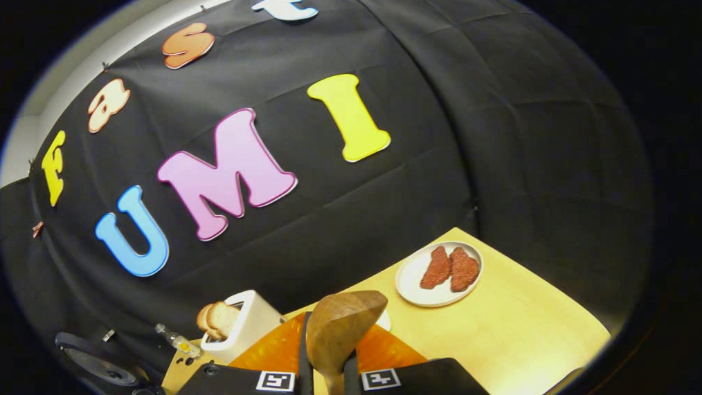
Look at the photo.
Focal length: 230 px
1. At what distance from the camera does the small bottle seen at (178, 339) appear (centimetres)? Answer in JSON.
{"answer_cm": 39.0}
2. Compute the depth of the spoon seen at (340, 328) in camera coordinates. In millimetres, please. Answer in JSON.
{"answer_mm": 75}
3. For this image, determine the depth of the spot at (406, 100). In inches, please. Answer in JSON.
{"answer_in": 27.9}
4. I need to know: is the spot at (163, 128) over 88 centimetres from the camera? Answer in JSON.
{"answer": false}
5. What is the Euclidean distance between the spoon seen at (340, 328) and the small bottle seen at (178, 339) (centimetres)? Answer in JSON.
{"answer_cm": 74.9}
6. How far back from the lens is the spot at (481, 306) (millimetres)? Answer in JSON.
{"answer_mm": 324}
